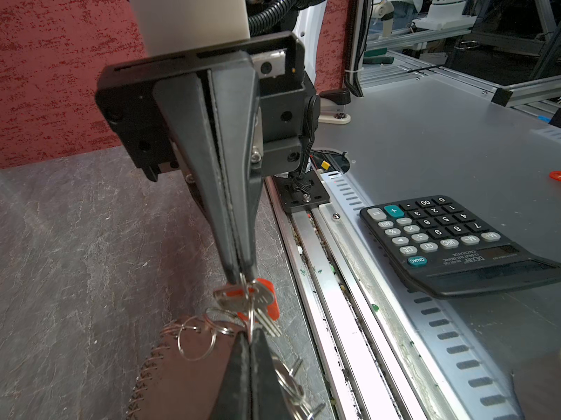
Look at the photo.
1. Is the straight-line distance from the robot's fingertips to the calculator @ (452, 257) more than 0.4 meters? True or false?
false
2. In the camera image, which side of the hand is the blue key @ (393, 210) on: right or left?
right
